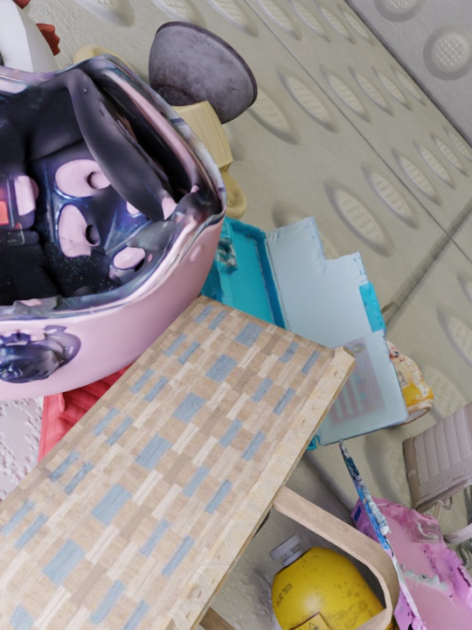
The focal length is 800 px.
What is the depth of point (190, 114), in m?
0.874
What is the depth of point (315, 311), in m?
0.706
